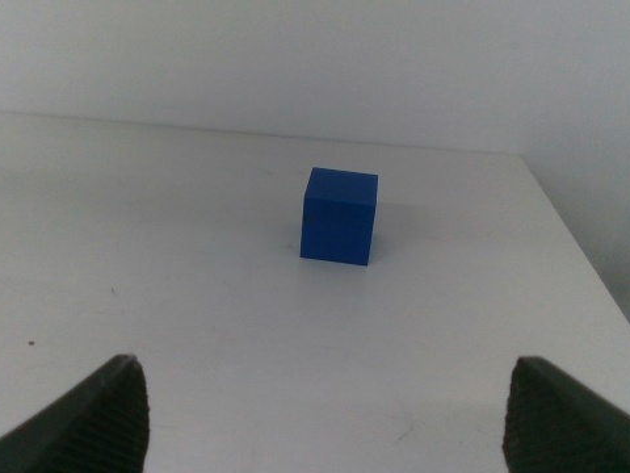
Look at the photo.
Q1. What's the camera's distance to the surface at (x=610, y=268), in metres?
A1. roughly 0.695 m

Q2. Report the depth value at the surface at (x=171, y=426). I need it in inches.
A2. roughly 11.6 in

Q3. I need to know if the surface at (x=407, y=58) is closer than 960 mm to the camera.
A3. yep

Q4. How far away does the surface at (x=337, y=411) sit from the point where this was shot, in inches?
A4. roughly 12.3 in

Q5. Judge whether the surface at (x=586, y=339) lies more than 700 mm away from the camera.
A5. nope

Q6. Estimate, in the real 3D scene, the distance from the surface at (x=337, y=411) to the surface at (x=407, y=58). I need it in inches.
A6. roughly 16.2 in

